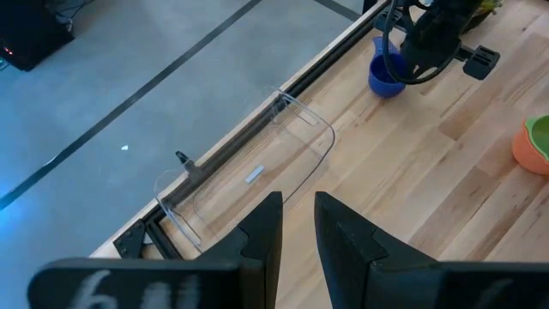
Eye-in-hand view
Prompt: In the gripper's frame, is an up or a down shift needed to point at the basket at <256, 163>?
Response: down

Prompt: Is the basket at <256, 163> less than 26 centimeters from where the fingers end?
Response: no

